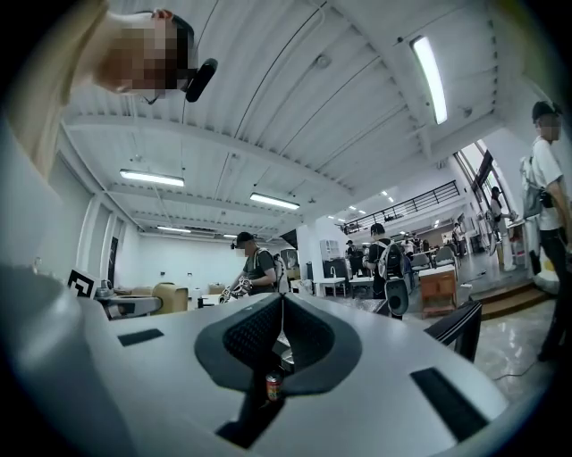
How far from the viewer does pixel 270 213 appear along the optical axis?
3.970 metres

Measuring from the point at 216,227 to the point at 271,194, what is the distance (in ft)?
8.616

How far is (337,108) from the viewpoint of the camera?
1.301 m

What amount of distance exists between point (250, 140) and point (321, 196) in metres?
2.207

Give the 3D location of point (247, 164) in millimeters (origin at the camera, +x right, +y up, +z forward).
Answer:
(-667, 1054, 2183)

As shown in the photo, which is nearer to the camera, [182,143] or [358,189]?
[182,143]

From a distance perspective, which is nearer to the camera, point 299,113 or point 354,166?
point 299,113

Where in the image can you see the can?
(273,386)

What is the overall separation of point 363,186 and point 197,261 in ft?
19.432

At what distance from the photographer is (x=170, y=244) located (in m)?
4.203

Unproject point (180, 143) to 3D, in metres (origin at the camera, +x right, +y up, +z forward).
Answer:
(-1.559, 1.228, 1.536)

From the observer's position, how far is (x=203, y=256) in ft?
15.282

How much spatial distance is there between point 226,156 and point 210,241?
397.8 centimetres

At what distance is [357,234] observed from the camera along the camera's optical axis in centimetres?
480.7

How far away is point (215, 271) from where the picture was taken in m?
4.720

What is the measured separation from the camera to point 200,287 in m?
4.380

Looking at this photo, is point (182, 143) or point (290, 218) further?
point (290, 218)

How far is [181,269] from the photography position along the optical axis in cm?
422.5
